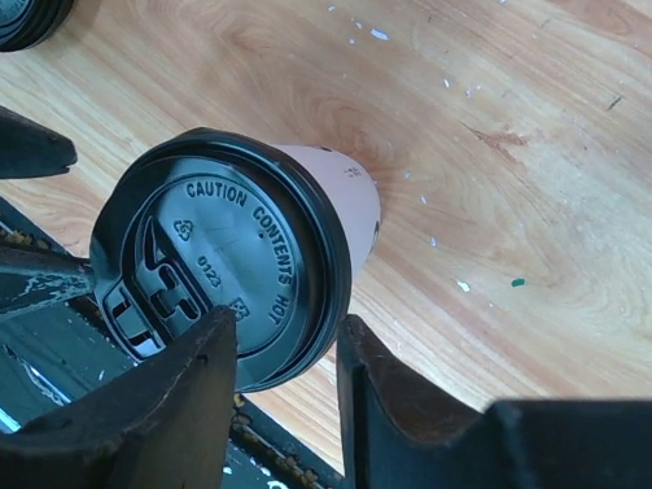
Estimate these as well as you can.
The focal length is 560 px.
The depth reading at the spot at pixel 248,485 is 35.1 cm.
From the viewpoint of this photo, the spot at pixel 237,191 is 16.4 cm away.
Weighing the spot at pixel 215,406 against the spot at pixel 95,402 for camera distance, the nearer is the spot at pixel 95,402.
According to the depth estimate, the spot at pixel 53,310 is 36.8 cm from the camera.
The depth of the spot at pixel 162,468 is 7.6 cm.
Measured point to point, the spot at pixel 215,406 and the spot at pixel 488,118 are 19.0 cm apart.
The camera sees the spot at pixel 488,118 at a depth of 25.3 cm.
